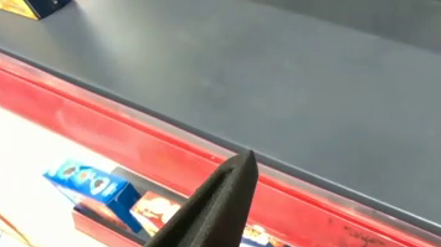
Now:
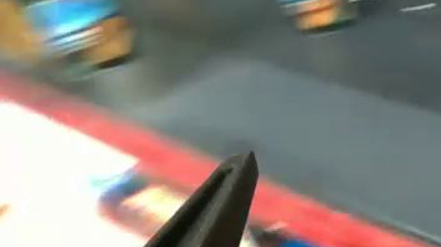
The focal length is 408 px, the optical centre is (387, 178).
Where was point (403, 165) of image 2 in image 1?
out of view
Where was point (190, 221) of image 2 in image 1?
on the gripper
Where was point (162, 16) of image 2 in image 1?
out of view
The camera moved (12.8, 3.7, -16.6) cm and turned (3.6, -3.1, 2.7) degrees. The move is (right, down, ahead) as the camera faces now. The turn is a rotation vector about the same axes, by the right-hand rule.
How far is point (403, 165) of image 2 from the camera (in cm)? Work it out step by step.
In image 1: out of view, so can't triangulate
Depth ≈ 36.3 cm
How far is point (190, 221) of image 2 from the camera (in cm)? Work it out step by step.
In image 1: it moves with the camera, so can't triangulate
Depth ≈ 9.4 cm
